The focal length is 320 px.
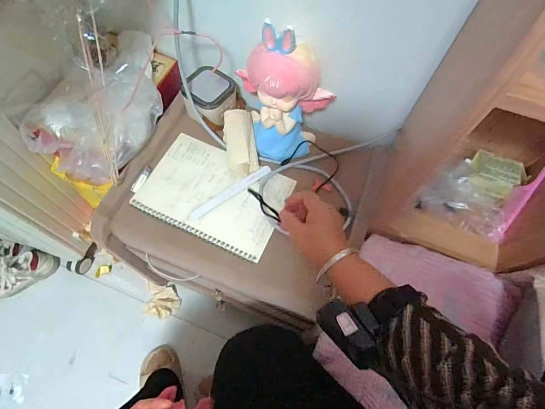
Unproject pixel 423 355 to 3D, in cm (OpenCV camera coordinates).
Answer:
(13.7, 13.6, 28.8)

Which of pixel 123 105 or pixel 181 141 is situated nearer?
pixel 123 105

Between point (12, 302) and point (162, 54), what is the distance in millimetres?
788

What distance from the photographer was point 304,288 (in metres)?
0.514

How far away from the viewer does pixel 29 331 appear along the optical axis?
0.859m

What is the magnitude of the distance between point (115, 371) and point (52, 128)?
2.113ft

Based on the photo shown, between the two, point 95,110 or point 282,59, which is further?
point 95,110

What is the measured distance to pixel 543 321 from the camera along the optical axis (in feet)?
1.254

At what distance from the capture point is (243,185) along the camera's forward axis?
0.579 metres

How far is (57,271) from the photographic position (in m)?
0.904

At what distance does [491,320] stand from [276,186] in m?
0.389

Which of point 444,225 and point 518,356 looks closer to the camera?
point 518,356

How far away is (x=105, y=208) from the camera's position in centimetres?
53.7

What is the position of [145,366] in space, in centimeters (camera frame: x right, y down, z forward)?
(-32.6, 41.5, 81.6)

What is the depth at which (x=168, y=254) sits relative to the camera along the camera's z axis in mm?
566

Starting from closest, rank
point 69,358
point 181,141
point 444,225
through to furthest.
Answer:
point 444,225 → point 181,141 → point 69,358

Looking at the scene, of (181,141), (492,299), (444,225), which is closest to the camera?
(492,299)

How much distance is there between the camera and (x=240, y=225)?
549 millimetres

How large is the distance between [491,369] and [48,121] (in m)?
0.687

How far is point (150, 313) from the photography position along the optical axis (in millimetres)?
882

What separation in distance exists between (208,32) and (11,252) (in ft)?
2.681

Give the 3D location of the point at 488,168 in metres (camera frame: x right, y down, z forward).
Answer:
(0.340, -0.056, 0.502)

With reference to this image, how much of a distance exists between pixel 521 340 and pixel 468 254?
142mm
